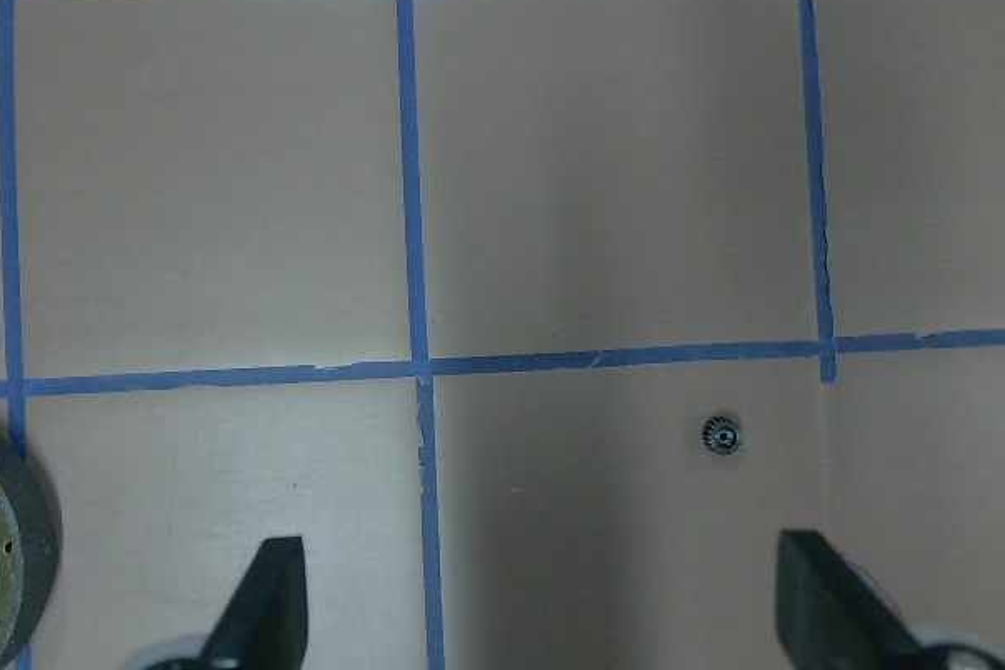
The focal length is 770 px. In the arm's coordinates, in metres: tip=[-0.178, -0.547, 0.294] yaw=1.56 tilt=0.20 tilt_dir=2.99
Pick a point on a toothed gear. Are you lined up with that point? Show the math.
Toothed gear: pixel (722, 435)
Going straight down, the gripper lands at: (488, 412)
Offset right in the picture ~ 0.139 m
Offset up in the picture ~ -0.015 m
Picture right, in the arm's axes = (cos(yaw), sin(yaw)) = (cos(1.56), sin(1.56)) = (0.011, 1.000)
Picture up, in the arm's axes = (-sin(yaw), cos(yaw)) = (-1.000, 0.011)
Move = offset right * picture right + offset up * picture up = 0.139 * (0.011, 1.000) + (-0.015) * (-1.000, 0.011) = (0.017, 0.139) m
New position = tip + move = (-0.178, -0.547) + (0.017, 0.139) = (-0.161, -0.408) m
Distance to move = sqrt(0.017**2 + 0.139**2) = 0.140 m
Lined up (within 0.02 m)? 0.140 >= 0.02, so no
